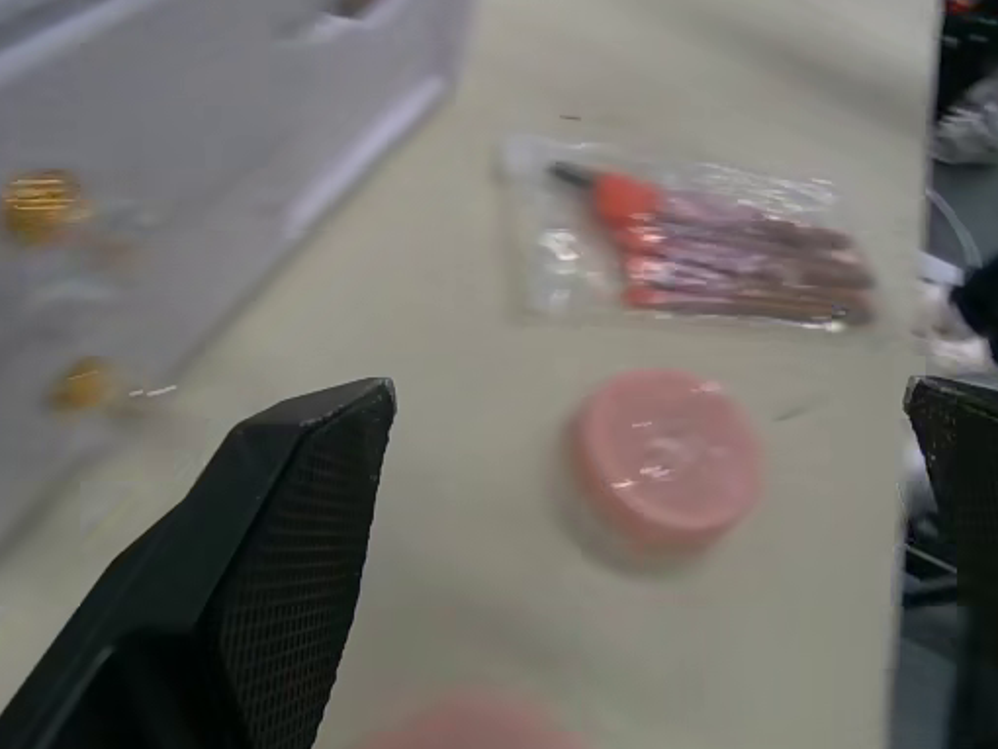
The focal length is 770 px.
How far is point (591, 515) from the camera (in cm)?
21.6
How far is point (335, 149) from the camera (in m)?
0.24
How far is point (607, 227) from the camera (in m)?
0.29
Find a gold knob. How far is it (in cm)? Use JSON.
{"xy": [44, 202], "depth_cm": 12.6}
